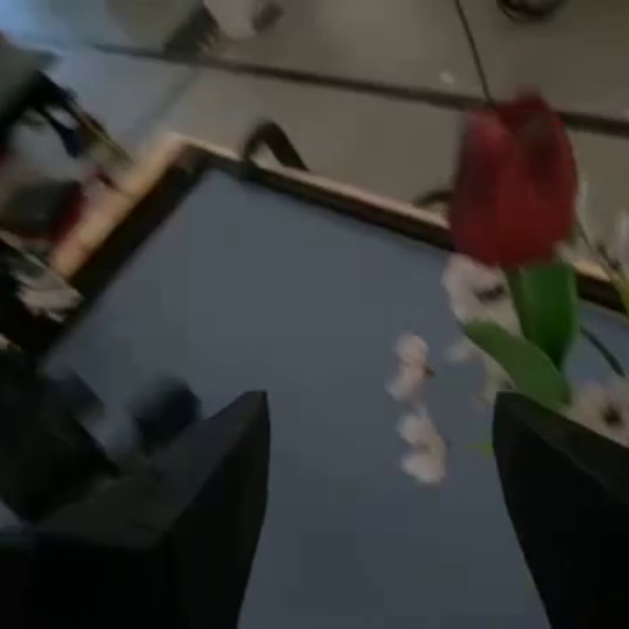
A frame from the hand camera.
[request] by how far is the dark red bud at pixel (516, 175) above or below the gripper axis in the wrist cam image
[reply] up by 3.9 centimeters
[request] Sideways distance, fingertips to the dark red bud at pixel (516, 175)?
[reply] right by 3.5 centimeters
